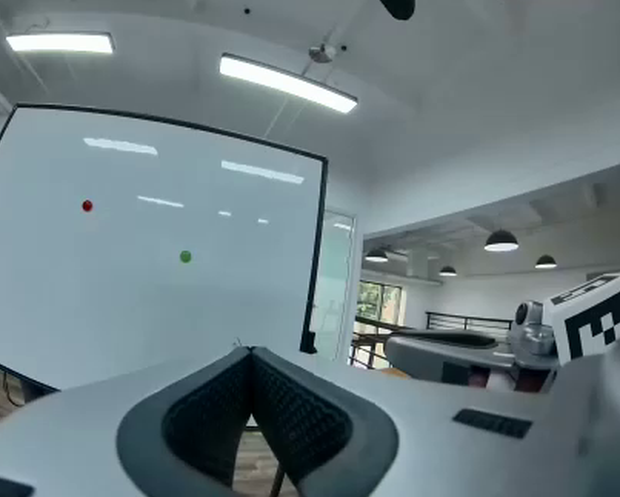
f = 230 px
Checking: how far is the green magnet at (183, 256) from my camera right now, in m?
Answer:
0.544 m
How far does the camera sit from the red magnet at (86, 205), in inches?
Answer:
17.1 in
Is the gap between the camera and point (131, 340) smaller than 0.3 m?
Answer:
No
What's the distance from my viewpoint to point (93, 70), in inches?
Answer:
61.4 in
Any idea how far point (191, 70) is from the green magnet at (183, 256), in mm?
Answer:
2663 mm
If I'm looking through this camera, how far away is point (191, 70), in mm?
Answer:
1956 mm
